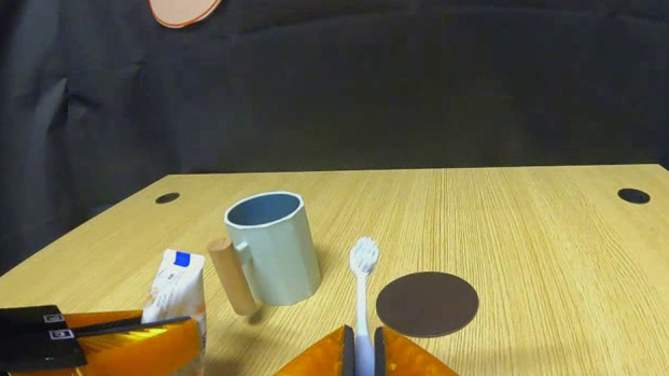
Quick one: depth of pixel (102,2)? Answer: 65.8 cm.
which one is more distant pixel (470,194) or pixel (247,244) Answer: Pixel (470,194).
Give me the depth of pixel (335,246). Answer: 40.5 cm.
Pixel (102,2) to pixel (335,246), how far? Answer: 95.6 cm.
Measure pixel (470,194) to pixel (624,217), straight line. Answer: 22.7 cm.
Say the depth of pixel (624,217). Answer: 32.1 cm.
Less than 80 cm from the camera: is that where pixel (588,44) is? Answer: Yes.
I want to know how far pixel (284,70) is from pixel (588,44). Answer: 51.8 cm.
